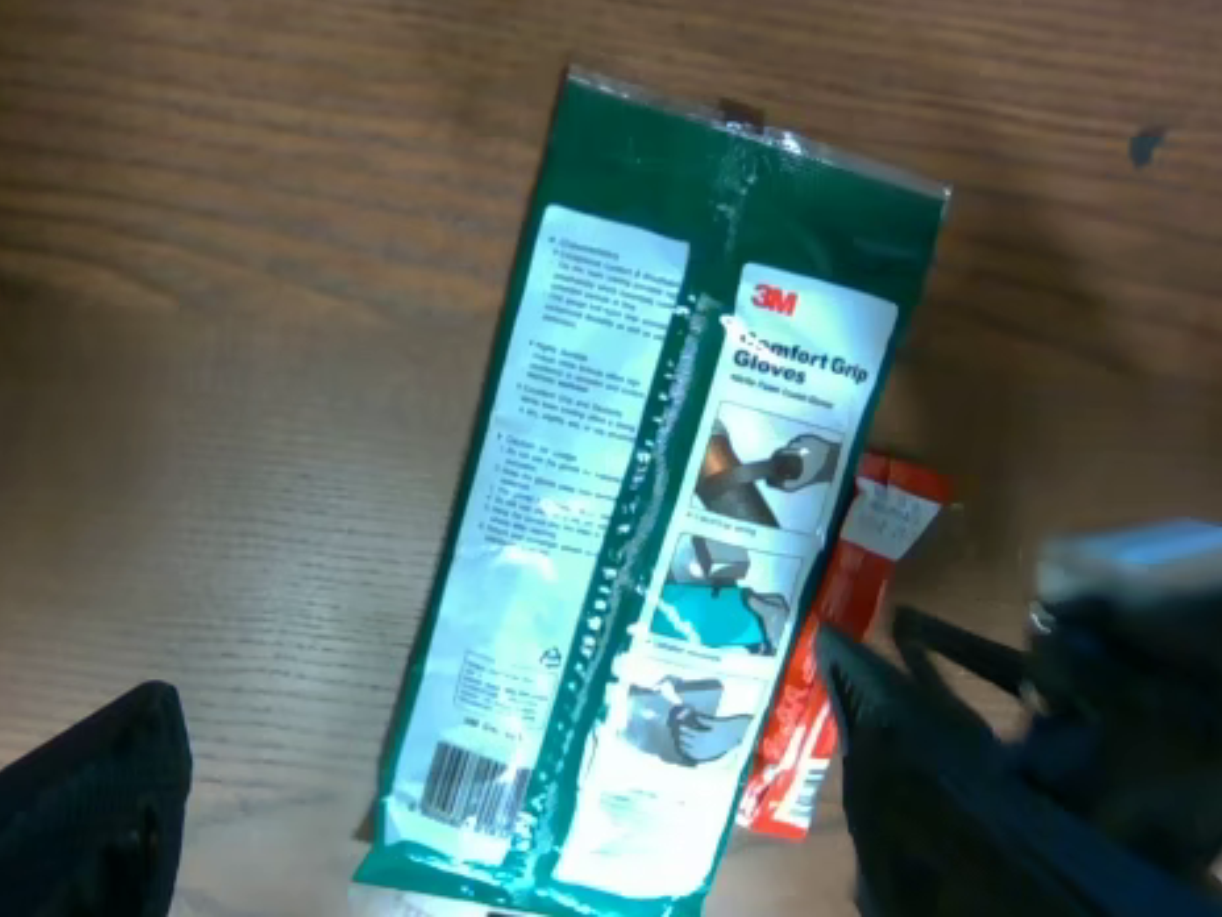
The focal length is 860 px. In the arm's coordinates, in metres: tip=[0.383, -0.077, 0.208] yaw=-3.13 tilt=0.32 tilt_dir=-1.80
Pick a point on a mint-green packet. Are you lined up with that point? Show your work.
Mint-green packet: at (722, 254)
Where the gripper would land: (473, 452)
Offset right in the picture ≈ 0.084 m
Offset up in the picture ≈ 0.069 m
Picture right, in the arm's axes = (cos(yaw), sin(yaw)) = (cos(-3.13), sin(-3.13)) = (-1.000, -0.012)
Picture up, in the arm's axes = (-sin(yaw), cos(yaw)) = (0.012, -1.000)
Move = offset right × picture right + offset up × picture up = 0.084 × (-1.000, -0.012) + 0.069 × (0.012, -1.000) = (-0.083, -0.070) m
Target = tip + move = (0.383, -0.077) + (-0.083, -0.070) = (0.300, -0.147) m
Distance to move = √((-0.083)² + (-0.070)²) = 0.109 m
Lined up (within 0.02 m)? 0.109 ≥ 0.02, so no
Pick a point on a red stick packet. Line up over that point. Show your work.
Red stick packet: at (899, 486)
Where the gripper would land: (473, 452)
Offset right in the picture ≈ 0.156 m
Offset up in the picture ≈ -0.013 m
Picture right, in the arm's axes = (cos(yaw), sin(yaw)) = (cos(-3.13), sin(-3.13)) = (-1.000, -0.012)
Picture up, in the arm's axes = (-sin(yaw), cos(yaw)) = (0.012, -1.000)
Move = offset right × picture right + offset up × picture up = 0.156 × (-1.000, -0.012) + (-0.013) × (0.012, -1.000) = (-0.156, 0.011) m
Target = tip + move = (0.383, -0.077) + (-0.156, 0.011) = (0.227, -0.066) m
Distance to move = √((-0.156)² + 0.011²) = 0.156 m
Lined up before moving (within 0.02 m)? 0.156 ≥ 0.02, so no
